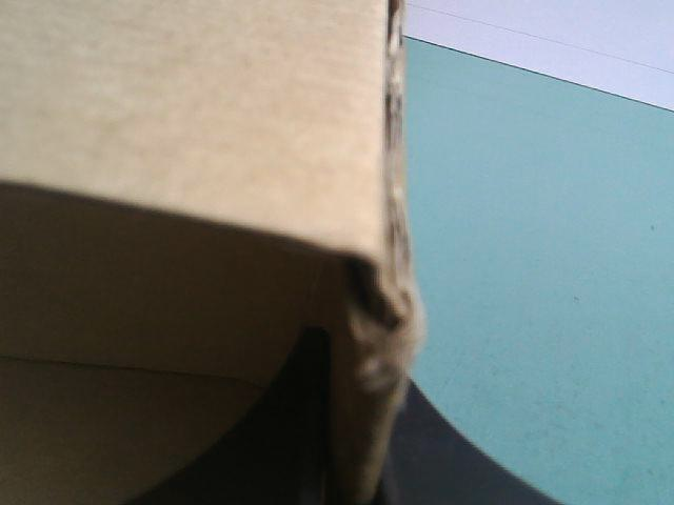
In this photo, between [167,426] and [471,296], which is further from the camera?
[471,296]

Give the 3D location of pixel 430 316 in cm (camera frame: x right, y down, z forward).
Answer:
(4.9, 4.6, 26.9)

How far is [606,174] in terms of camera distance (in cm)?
35.8

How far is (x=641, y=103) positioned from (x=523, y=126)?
0.388ft

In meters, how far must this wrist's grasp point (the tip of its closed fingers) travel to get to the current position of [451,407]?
0.138

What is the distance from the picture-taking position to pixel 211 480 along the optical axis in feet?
0.208

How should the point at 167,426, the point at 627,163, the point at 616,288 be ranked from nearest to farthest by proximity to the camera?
the point at 167,426 < the point at 616,288 < the point at 627,163

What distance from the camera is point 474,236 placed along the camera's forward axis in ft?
1.006

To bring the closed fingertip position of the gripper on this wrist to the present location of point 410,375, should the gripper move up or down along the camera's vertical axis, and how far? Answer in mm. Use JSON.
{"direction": "down", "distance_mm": 38}

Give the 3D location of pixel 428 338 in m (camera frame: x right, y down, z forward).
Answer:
(0.046, 0.055, 0.260)

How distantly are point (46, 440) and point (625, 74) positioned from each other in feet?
1.562

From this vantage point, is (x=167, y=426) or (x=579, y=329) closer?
(x=167, y=426)

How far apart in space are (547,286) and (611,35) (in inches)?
12.15

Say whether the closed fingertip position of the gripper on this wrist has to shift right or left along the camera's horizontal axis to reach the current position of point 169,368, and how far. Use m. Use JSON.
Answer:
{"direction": "left", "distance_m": 0.069}

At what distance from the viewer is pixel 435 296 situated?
0.276 metres

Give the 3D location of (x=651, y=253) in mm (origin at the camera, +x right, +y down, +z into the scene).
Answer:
(192, 15, 319)

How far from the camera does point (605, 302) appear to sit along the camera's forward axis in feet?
0.954

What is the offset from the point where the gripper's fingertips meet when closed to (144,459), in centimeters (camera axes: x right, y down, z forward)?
(-7.4, 5.6, 7.7)

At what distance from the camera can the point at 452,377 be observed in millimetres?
249

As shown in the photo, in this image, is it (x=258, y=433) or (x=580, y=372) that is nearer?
(x=258, y=433)

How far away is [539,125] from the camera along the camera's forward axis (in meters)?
0.382

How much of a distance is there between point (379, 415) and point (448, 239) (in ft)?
0.750

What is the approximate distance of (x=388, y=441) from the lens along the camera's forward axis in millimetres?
74

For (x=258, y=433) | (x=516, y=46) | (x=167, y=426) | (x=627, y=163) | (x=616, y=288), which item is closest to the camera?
(x=258, y=433)

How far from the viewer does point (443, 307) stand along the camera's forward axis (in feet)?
0.896

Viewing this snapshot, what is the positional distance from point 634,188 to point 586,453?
0.195 meters

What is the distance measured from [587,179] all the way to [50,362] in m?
0.329
